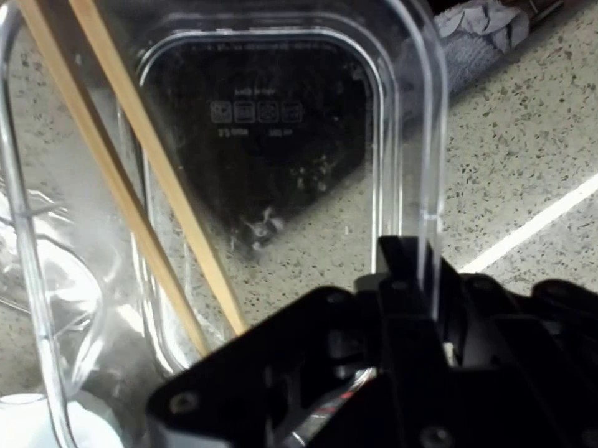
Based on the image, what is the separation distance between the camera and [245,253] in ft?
1.264

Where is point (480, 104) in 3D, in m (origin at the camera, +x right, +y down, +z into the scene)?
(0.143, -0.095, 0.352)

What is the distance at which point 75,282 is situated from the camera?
1.263 ft

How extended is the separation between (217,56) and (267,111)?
0.174ft

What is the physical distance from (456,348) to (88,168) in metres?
0.323

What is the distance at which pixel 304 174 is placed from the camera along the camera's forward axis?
368 millimetres

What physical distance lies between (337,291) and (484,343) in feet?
0.129

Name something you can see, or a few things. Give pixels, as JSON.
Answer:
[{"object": "wooden sticks", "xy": [165, 177]}]

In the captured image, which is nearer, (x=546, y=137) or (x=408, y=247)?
(x=408, y=247)

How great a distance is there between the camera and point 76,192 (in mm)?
368

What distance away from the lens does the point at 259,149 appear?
0.361m

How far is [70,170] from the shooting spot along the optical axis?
1.191 ft

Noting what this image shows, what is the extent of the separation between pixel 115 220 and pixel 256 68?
164mm

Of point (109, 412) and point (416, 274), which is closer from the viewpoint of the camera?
point (416, 274)

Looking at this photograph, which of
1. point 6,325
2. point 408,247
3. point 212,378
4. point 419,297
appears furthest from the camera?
point 6,325

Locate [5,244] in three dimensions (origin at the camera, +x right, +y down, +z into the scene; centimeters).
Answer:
(-23.2, 1.6, 37.8)

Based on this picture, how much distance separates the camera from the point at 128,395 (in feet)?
1.359

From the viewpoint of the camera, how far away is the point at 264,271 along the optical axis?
388mm
